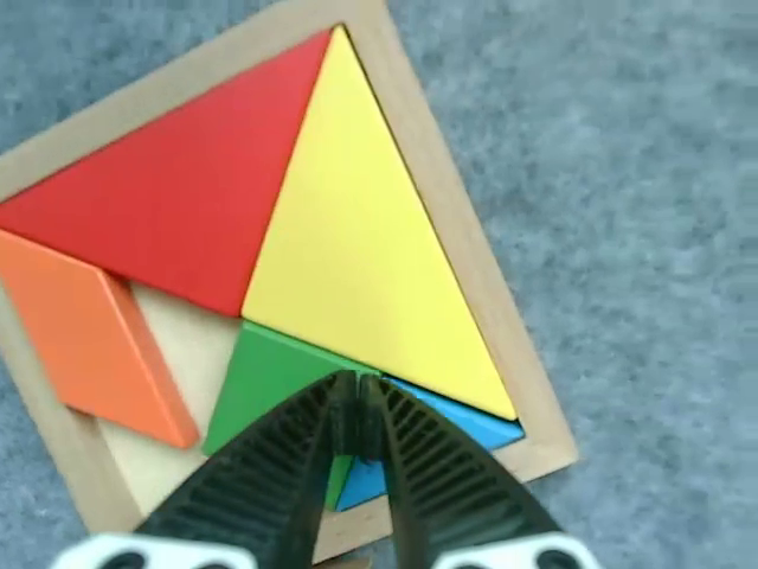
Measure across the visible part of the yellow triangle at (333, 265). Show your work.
True size ≈ 4.8 cm
Edges: (242, 307), (430, 222)
Apparent size = √((430 - 242)² + (307 - 222)²) = 206 px
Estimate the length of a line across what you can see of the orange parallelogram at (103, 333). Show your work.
True size ≈ 2.7 cm
Edges: (43, 364), (142, 314)
Apparent size = √((142 - 43)² + (364 - 314)²) = 111 px
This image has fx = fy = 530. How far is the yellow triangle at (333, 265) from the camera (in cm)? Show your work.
Distance from the camera = focal length × true size / apparent size = 530 × 4.8 / 206 = 12.3 cm
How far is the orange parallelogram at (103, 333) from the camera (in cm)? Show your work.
Distance from the camera = focal length × true size / apparent size = 530 × 2.7 / 111 = 12.9 cm
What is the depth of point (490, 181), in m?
0.126
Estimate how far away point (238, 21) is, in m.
0.129
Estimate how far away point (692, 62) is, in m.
0.119
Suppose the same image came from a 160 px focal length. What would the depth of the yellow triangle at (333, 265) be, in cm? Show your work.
Distance from the camera = focal length × true size / apparent size = 160 × 4.8 / 206 = 3.7 cm
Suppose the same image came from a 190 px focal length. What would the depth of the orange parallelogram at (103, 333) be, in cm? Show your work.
Distance from the camera = focal length × true size / apparent size = 190 × 2.7 / 111 = 4.6 cm
